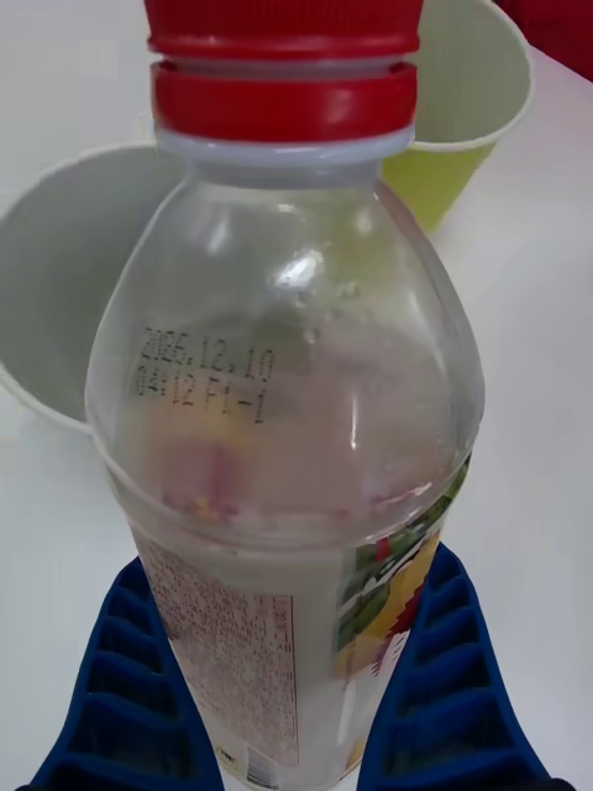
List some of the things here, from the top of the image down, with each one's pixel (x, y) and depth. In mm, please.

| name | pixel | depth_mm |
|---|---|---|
| yellow-green cup | [475, 64] | 430 |
| white cup | [66, 245] | 347 |

